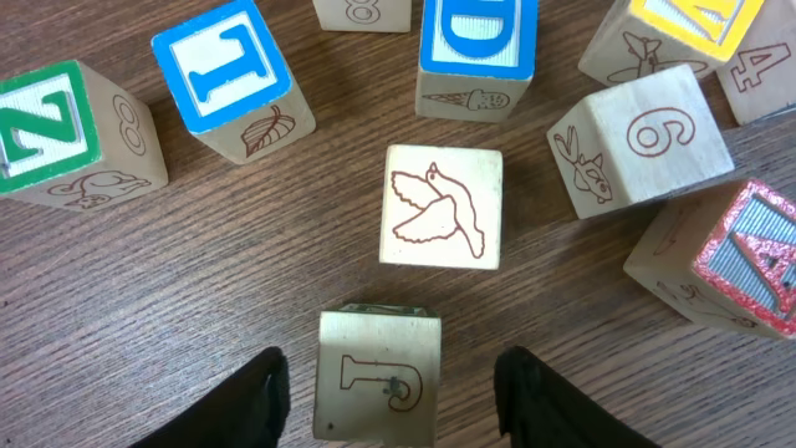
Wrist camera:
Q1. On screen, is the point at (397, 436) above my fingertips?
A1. No.

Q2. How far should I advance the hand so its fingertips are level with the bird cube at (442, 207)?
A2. 20 millimetres or so.

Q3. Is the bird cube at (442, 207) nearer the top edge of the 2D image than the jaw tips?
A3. Yes.

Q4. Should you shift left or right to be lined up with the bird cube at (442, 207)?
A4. Right.

